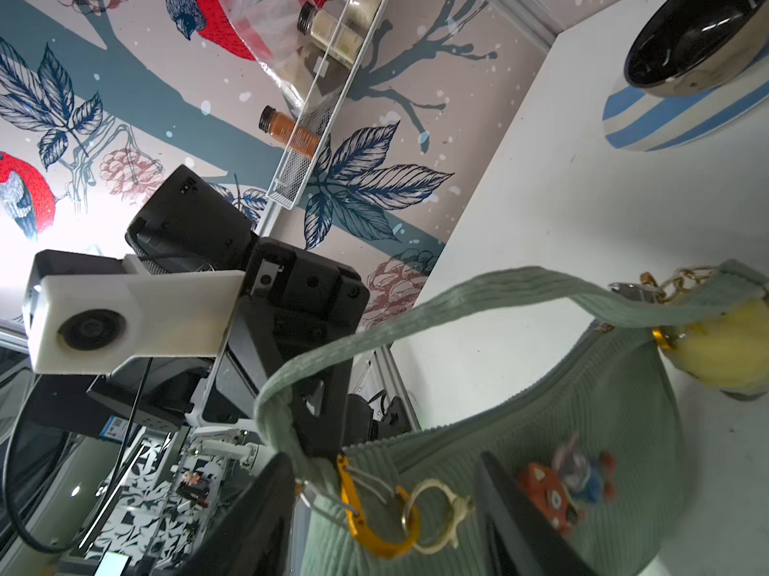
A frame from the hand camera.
The horizontal and vertical correction to target the orange carabiner @ x=357, y=519 is 0.9 cm to the left and 2.4 cm down.
The cream clasp @ x=444, y=514 sits 4.8 cm from the gripper's fingertips.
The left-right offset of the decoration @ x=568, y=479 with respect to the end effector is 9.3 cm to the right.
Moving straight along its axis, the tool tip reaches the level of the decoration @ x=568, y=479 after 4.3 cm.
The side offset from the fingertips to the yellow pompom @ x=732, y=344 works out to 18.8 cm to the right.
